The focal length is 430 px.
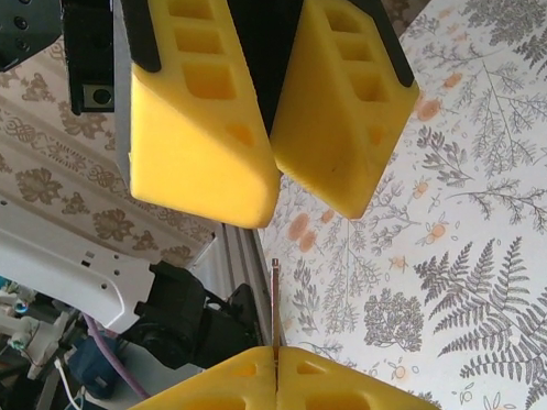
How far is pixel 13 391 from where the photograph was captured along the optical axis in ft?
10.39

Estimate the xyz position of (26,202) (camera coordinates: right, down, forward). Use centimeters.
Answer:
(-40.9, -0.4, 70.6)

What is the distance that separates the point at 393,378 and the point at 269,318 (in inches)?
8.11

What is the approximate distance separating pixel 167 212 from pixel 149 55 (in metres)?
0.69

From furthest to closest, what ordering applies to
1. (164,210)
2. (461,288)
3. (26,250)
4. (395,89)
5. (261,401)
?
(164,210)
(26,250)
(461,288)
(395,89)
(261,401)

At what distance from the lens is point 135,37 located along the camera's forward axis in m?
0.09

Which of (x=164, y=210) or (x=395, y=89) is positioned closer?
(x=395, y=89)

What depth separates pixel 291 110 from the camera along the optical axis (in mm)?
133

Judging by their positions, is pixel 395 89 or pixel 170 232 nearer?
pixel 395 89

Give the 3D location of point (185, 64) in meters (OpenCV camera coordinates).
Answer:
(-0.019, -0.030, 0.091)

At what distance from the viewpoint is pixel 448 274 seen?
33.6 centimetres

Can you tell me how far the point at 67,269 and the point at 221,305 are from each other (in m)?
0.19

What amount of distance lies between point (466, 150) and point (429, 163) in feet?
0.12

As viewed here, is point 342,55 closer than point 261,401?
No

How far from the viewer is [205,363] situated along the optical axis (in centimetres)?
46.3

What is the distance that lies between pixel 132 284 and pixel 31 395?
3562mm

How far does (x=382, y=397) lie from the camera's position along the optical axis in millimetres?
69

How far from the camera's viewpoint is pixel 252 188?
0.287 feet

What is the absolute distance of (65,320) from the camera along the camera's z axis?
51.90 inches

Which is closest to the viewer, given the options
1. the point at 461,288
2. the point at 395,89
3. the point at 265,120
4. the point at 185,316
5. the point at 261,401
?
the point at 261,401

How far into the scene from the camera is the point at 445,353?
1.000 ft

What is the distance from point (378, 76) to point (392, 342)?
283 mm

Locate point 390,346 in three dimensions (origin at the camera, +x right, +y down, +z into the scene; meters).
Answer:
(0.094, 0.114, 0.346)
